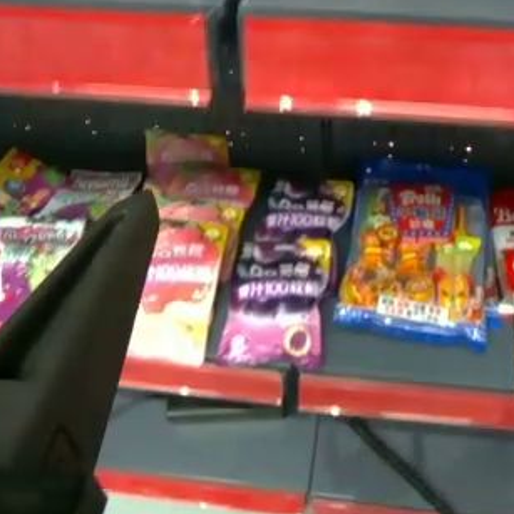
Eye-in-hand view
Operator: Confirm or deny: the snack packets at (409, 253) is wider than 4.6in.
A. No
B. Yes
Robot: B
